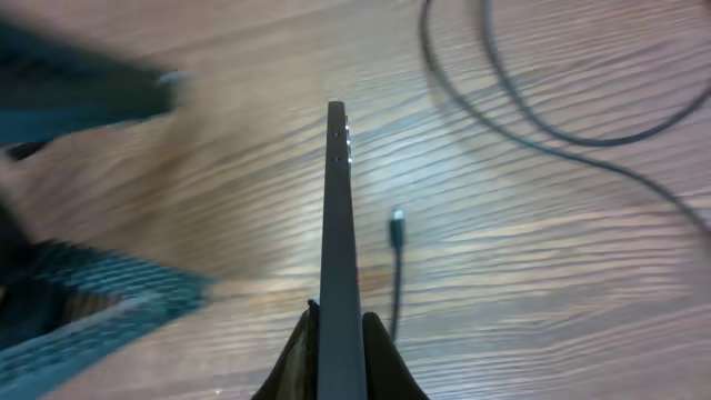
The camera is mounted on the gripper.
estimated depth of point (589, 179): 27.6 cm
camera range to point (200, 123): 31.0 cm
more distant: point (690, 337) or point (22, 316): point (690, 337)
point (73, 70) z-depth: 7.8 cm
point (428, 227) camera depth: 28.3 cm
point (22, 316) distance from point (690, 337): 39.0 cm
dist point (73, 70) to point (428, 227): 24.3 cm
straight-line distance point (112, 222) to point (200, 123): 11.3 cm
